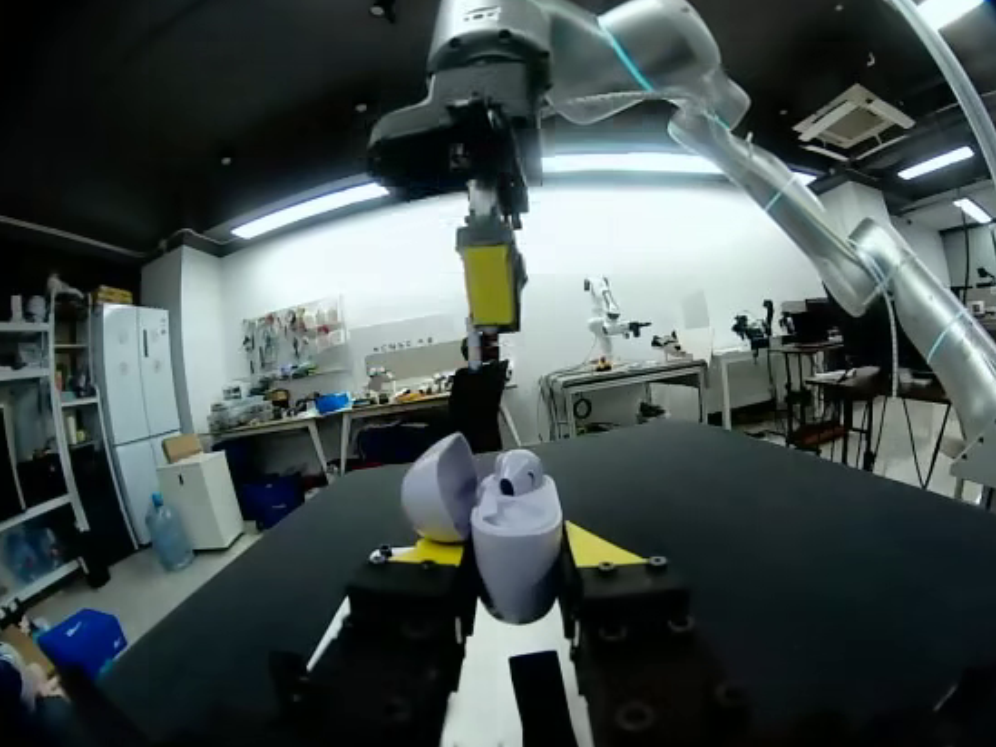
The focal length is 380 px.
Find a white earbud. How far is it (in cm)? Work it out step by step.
Pixel: (519, 470)
Edge pixels: (497, 478), (540, 464)
Span in the image = √((540 - 497)² + (478 - 464)²) = 45 px
True span ≈ 1.5 cm
Depth = focal length · true span / span in the image = 380 · 1.5 / 45 = 12.7 cm
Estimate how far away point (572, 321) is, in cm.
313.9
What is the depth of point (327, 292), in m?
3.050
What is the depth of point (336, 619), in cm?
20.9
